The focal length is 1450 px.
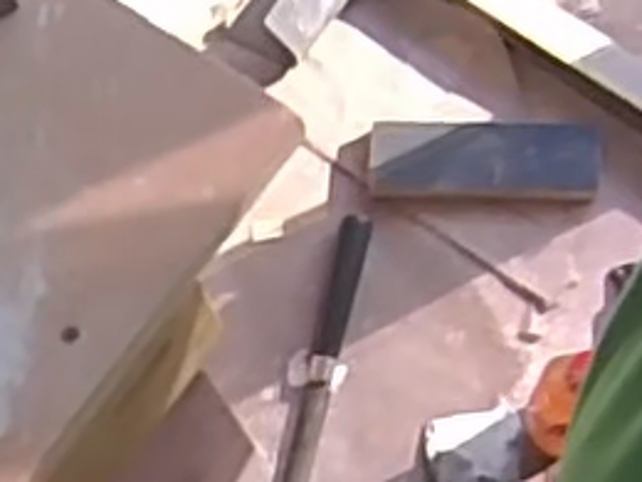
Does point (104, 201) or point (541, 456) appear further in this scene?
point (541, 456)

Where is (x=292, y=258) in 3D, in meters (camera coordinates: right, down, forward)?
(-0.021, 0.013, 1.091)

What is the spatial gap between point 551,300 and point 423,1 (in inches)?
10.04

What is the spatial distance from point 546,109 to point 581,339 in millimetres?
178

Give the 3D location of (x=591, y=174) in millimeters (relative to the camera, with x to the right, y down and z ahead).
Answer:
(205, -50, 1091)

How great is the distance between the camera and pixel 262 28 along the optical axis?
43.42 inches

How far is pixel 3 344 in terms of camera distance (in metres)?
0.54

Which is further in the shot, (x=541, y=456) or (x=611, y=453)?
(x=541, y=456)

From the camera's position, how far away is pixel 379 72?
3.706ft

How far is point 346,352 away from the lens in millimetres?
1074

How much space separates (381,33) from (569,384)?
35.4cm

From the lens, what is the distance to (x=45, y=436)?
0.53 metres

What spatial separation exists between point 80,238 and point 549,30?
627 millimetres

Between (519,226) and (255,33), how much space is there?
25.0cm

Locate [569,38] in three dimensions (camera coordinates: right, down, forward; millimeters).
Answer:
(188, -154, 1086)

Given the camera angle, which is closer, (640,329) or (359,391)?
(640,329)

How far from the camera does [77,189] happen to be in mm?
556

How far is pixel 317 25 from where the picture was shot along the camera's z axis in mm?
1117

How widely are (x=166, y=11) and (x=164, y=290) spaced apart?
2.150ft

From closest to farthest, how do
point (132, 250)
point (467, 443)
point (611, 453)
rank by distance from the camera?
1. point (611, 453)
2. point (132, 250)
3. point (467, 443)

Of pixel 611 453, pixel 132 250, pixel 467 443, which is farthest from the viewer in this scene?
pixel 467 443

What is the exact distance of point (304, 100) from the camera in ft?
3.68

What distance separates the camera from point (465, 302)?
42.42 inches
